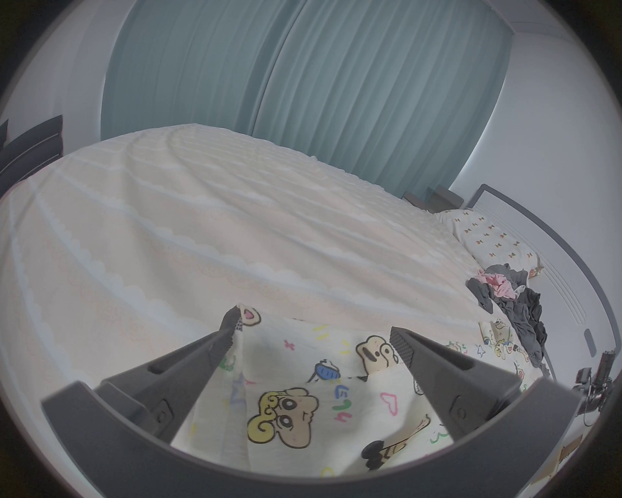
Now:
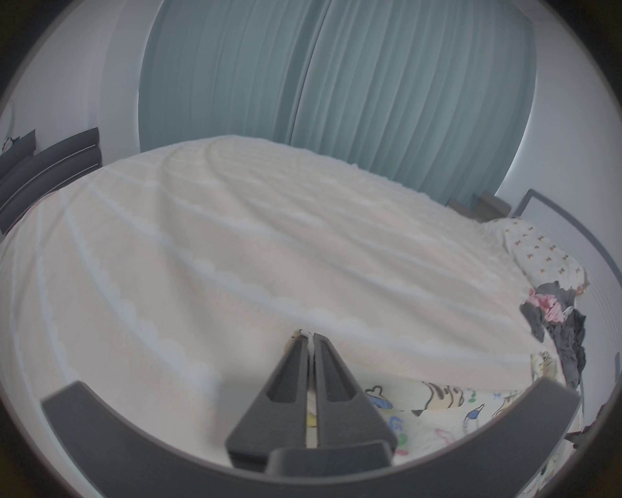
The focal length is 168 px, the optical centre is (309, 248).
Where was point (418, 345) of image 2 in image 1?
[350, 296]
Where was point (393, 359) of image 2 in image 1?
[325, 304]
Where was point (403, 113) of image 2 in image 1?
[365, 111]
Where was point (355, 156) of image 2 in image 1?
[316, 149]
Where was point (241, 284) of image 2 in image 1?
[195, 244]
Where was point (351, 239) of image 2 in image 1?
[296, 215]
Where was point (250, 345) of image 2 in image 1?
[200, 287]
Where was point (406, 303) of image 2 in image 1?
[341, 265]
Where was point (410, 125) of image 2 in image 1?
[370, 122]
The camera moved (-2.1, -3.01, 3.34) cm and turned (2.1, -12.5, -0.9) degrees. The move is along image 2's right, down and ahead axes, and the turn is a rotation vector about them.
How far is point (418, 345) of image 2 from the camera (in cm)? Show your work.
Same point in image 1: (350, 296)
Lens distortion: too large to triangulate
Depth by eye ≈ 12.4 cm
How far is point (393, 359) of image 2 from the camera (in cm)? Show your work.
Same point in image 1: (325, 304)
Lens distortion: too large to triangulate
Depth by eye ≈ 11.1 cm
